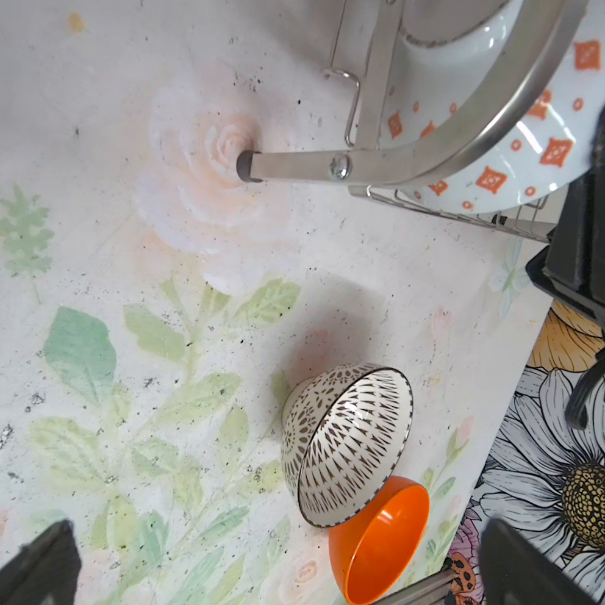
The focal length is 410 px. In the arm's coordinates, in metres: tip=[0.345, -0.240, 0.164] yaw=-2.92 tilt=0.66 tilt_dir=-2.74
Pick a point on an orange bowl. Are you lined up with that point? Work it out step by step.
Orange bowl: pixel (386, 548)
Spot straight below the gripper: (91, 332)
Error right in the image ≈ 0.221 m
Error up in the image ≈ -0.259 m
Image right, in the arm's axes = (cos(yaw), sin(yaw)) = (cos(-2.92), sin(-2.92)) = (-0.976, -0.220)
Image up, in the arm's axes = (-sin(yaw), cos(yaw)) = (0.220, -0.976)
Move = error right · image right + error up · image up = 0.221 · (-0.976, -0.220) + (-0.259) · (0.220, -0.976) = (-0.273, 0.204) m
Target = tip + move = (0.345, -0.240) + (-0.273, 0.204) = (0.072, -0.036) m
Length of the move = √((-0.273)² + 0.204²) = 0.341 m
Lined up (within 0.02 m)? 0.341 ≥ 0.02, so no
